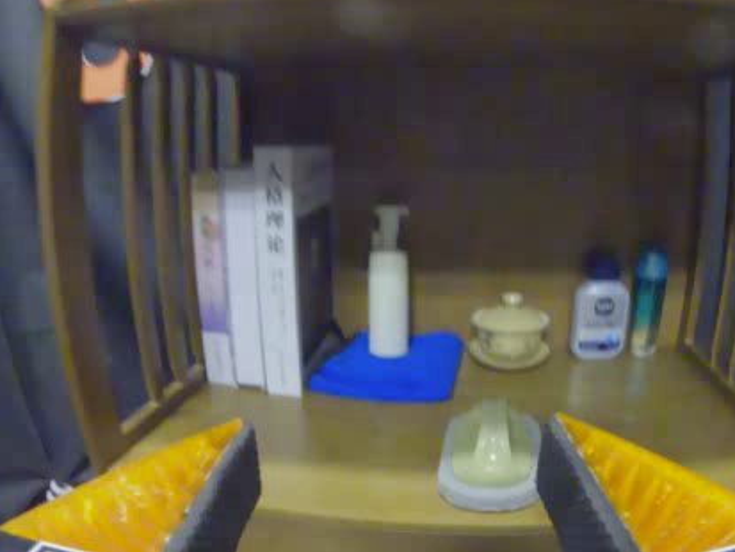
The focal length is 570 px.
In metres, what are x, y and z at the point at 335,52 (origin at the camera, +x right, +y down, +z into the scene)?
(-0.031, -0.226, 0.474)

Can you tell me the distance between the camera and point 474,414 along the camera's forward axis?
41.2 centimetres

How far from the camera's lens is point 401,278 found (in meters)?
0.617

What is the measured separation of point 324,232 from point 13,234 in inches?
32.51

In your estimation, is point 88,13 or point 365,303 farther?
point 365,303

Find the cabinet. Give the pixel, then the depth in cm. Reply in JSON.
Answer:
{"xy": [468, 267], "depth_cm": 63.7}

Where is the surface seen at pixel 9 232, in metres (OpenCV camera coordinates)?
(-0.760, -0.077, 1.039)

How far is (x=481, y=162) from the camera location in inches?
23.52

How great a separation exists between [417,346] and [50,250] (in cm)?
42.1

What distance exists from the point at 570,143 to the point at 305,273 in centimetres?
31.9

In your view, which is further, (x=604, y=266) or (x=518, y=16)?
(x=604, y=266)

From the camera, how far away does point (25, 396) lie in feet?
3.737

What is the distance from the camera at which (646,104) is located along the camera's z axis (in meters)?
0.540

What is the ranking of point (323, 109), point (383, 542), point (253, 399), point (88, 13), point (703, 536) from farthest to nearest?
point (323, 109) → point (253, 399) → point (383, 542) → point (88, 13) → point (703, 536)

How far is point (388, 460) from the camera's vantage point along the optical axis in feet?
1.437

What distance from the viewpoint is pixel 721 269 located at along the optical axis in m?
0.501

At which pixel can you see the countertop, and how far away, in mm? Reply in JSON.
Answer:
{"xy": [362, 463], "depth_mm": 432}

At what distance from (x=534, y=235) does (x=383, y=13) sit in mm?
368

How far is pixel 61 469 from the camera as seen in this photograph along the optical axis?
1.178 meters
